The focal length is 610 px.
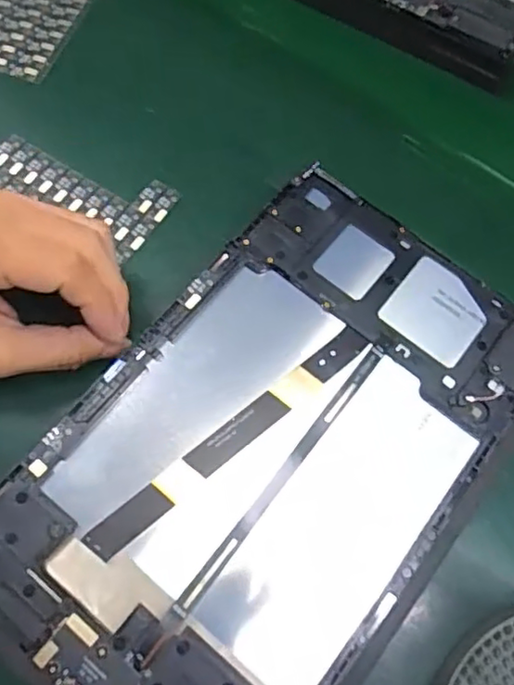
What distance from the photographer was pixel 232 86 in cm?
35.6

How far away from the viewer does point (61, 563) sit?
0.801ft

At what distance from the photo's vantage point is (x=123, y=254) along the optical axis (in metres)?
0.315

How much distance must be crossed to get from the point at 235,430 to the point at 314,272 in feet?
0.267

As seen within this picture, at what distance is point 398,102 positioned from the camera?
0.352m

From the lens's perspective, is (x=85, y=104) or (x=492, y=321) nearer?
(x=492, y=321)

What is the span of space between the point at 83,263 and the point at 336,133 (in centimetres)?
17.3

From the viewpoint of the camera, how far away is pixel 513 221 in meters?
0.317

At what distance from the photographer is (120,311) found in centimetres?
27.0

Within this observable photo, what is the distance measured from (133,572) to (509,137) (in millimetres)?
300

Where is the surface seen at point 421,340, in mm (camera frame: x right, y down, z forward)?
(75, -1, 275)

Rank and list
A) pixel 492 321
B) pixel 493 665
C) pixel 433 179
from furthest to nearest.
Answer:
pixel 433 179
pixel 492 321
pixel 493 665

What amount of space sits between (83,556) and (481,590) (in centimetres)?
16.4

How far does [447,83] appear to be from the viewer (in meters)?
0.353

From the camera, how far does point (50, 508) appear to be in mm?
252

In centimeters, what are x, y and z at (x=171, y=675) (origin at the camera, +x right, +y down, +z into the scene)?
(-3.1, 12.1, 23.1)

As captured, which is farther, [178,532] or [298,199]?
[298,199]

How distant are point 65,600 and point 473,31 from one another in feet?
1.167

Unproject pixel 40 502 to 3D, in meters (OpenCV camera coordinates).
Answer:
(-0.086, 0.063, 0.252)

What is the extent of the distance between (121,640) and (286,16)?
35.5 centimetres

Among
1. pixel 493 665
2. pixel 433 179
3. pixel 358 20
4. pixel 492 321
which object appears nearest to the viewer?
pixel 493 665

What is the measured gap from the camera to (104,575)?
24.4 cm
